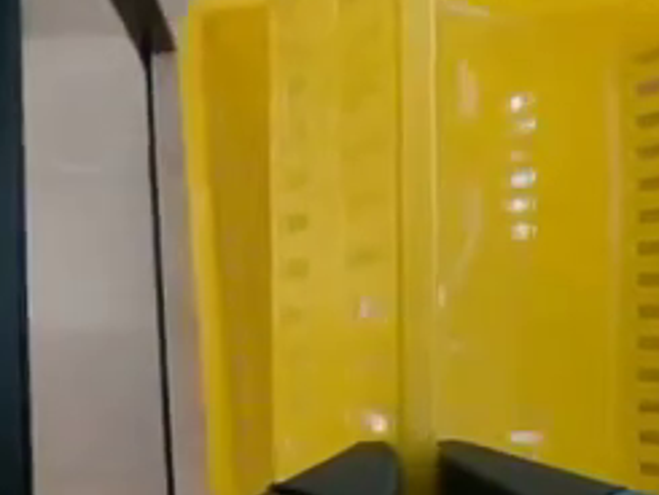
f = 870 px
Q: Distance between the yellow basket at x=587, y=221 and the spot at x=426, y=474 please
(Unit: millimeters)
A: Around 123 mm.
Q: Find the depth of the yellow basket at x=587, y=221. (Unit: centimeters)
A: Somewhere near 20.5 cm.
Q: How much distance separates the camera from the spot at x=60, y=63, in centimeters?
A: It's roughly 28.5 cm from the lens.
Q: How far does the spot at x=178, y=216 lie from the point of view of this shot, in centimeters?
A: Roughly 27.8 cm from the viewpoint.
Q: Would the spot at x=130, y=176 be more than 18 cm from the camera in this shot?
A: yes
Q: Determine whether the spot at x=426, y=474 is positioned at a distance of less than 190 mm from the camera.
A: yes
